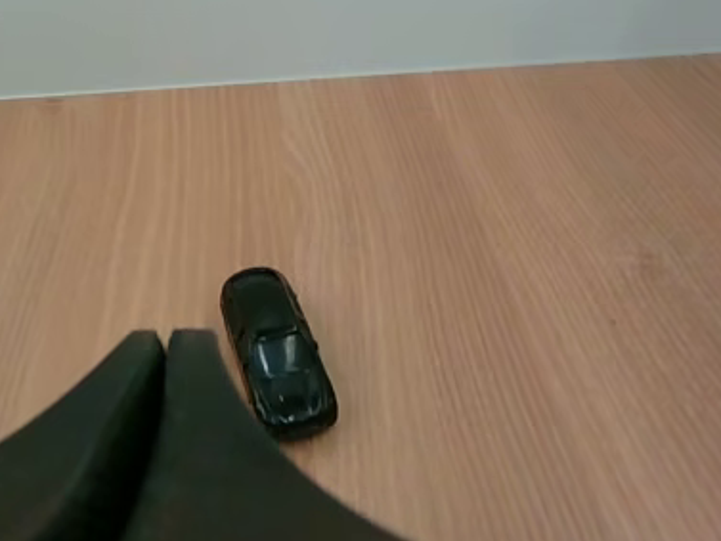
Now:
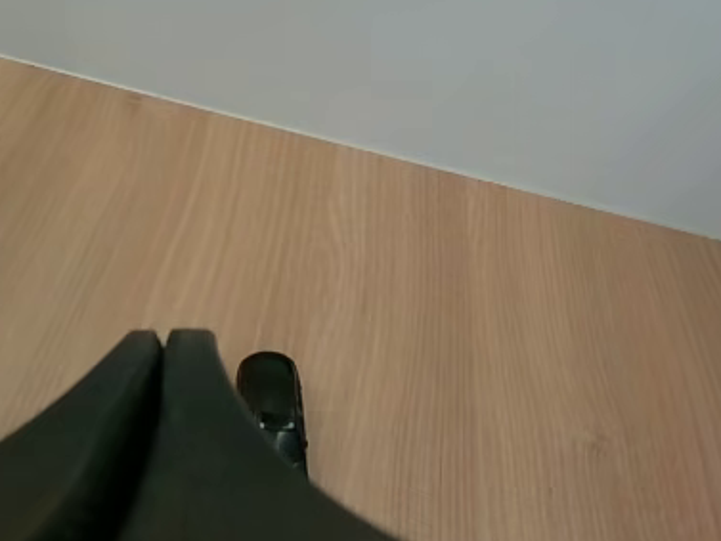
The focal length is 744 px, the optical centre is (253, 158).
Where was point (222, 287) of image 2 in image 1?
[187, 237]
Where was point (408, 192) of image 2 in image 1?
[362, 101]
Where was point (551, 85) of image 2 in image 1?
out of view
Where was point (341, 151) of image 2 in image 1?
[282, 87]
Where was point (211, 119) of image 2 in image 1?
[138, 97]
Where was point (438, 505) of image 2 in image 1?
[492, 372]
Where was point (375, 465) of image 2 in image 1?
[407, 354]
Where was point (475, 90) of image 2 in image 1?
out of view
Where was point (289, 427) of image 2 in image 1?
[292, 332]
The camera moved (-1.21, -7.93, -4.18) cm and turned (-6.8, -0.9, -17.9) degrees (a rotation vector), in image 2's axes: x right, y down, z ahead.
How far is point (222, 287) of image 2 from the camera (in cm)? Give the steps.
Match in image 1: (187, 237)
Lens distortion: small
Corrected for the turn = (187, 237) rotated by (6.8, 0.9, 17.9) degrees = (192, 128)
Disparity in y = 128 - 287 = -159 px
Pixels from centre = 128 - 158 = -30 px
Depth = (focal length × move down - pixels from centre × move ahead) / disparity = (744 × (-7.93) - (-30) × (-4.18)) / (-159) = (-5899.92 - 125.4) / (-159) = -6025.32 / (-159) = 37.9 cm
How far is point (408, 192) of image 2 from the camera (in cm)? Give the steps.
Match in image 1: (362, 101)
Lens distortion: small
Corrected for the turn = (362, 101) rotated by (6.8, 0.9, 17.9) degrees = (402, 51)
Disparity in y = 51 - 192 = -141 px
Pixels from centre = 51 - 158 = -107 px
Depth = (focal length × move down - pixels from centre × move ahead) / disparity = (744 × (-7.93) - (-107) × (-4.18)) / (-141) = (-5899.92 - 447.26) / (-141) = -6347.18 / (-141) = 45.0 cm
